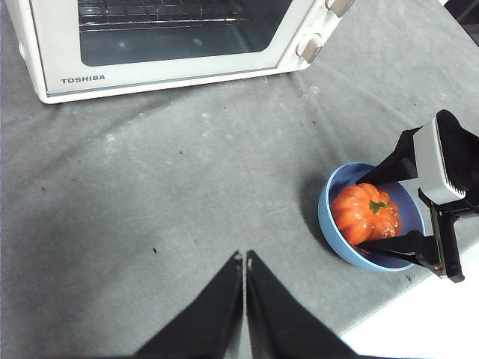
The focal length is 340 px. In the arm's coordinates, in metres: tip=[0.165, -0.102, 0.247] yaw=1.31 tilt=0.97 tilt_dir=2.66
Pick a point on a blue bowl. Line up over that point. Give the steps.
Blue bowl: at (348, 173)
Going straight down, the gripper lands at: (168, 348)
Gap right in the image ~ 0.197 m
Gap up in the image ~ 0.201 m
Image right, in the arm's axes = (cos(yaw), sin(yaw)) = (cos(1.31), sin(1.31)) = (0.258, 0.966)
Image up, in the arm's axes = (-sin(yaw), cos(yaw)) = (-0.966, 0.258)
Move = gap right * image right + gap up * image up = 0.197 * (0.258, 0.966) + 0.201 * (-0.966, 0.258) = (-0.143, 0.242) m
Goal = tip + move = (0.165, -0.102) + (-0.143, 0.242) = (0.022, 0.140) m
Length of the move = sqrt((-0.143)**2 + 0.242**2) = 0.281 m
Lined up before moving (within 0.02 m)? 0.281 >= 0.02, so no
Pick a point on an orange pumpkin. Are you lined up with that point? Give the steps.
Orange pumpkin: at (364, 212)
Going straight down, the gripper lands at: (168, 348)
Gap right in the image ~ 0.196 m
Gap up in the image ~ 0.137 m
Image right, in the arm's axes = (cos(yaw), sin(yaw)) = (cos(1.31), sin(1.31)) = (0.258, 0.966)
Image up, in the arm's axes = (-sin(yaw), cos(yaw)) = (-0.966, 0.258)
Move = gap right * image right + gap up * image up = 0.196 * (0.258, 0.966) + 0.137 * (-0.966, 0.258) = (-0.082, 0.225) m
Goal = tip + move = (0.165, -0.102) + (-0.082, 0.225) = (0.083, 0.123) m
Length of the move = sqrt((-0.082)**2 + 0.225**2) = 0.239 m
Lined up (within 0.02 m)? 0.239 >= 0.02, so no
